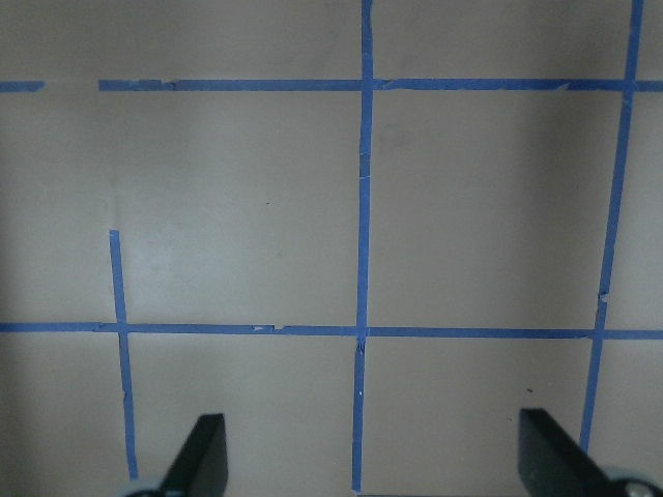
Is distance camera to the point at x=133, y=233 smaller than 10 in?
No

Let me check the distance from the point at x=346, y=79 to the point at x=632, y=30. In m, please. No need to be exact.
0.26 m

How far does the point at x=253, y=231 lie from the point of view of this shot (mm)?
474 mm

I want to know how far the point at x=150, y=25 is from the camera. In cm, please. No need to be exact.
44 cm

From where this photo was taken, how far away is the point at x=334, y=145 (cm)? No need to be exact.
45 cm

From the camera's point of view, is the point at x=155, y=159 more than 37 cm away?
Yes

